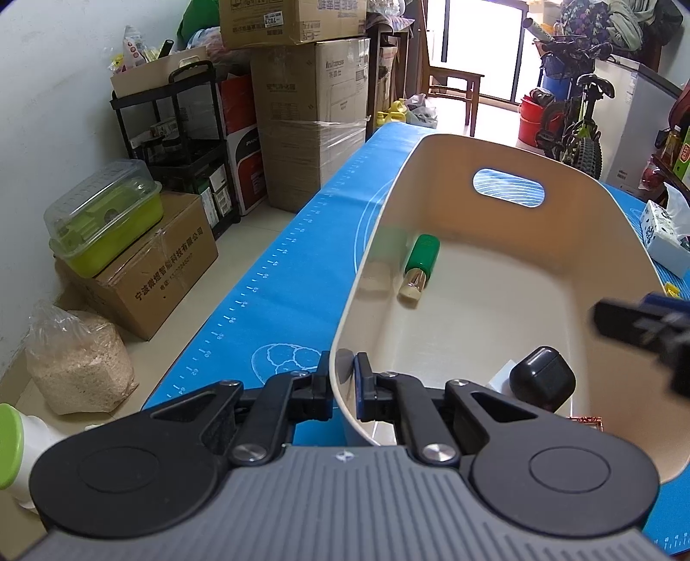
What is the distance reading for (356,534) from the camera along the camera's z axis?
3.9 cm

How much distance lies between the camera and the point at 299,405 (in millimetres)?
93

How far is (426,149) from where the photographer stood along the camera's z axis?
0.27m

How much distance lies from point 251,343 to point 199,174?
32.68 inches

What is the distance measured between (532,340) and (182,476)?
281 mm

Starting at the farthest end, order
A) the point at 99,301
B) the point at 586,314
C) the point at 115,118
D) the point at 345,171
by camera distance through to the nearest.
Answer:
the point at 115,118, the point at 99,301, the point at 345,171, the point at 586,314

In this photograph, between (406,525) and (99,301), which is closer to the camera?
(406,525)

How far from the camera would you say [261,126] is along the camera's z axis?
0.95 metres

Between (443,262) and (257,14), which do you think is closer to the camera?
(443,262)

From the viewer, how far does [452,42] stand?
2.23m

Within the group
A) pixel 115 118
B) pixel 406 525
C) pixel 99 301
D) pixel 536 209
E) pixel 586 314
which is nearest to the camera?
pixel 406 525

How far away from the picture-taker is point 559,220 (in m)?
0.28

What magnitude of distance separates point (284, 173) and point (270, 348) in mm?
928

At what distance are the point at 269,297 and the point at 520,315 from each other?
9.22 inches

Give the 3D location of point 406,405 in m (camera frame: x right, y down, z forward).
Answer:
(0.016, 0.033, 0.079)

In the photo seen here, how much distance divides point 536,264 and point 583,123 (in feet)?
2.88

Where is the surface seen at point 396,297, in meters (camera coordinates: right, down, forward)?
(0.043, 0.013, 0.277)

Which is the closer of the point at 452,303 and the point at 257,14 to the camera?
the point at 452,303

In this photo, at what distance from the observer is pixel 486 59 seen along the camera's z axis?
226.0 cm

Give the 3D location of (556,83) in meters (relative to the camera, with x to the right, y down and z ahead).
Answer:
(1.280, -1.208, 1.367)

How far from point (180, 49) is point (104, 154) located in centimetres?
52.1

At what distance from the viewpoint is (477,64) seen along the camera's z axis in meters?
2.33

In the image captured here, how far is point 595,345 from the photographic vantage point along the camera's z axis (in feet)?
0.68
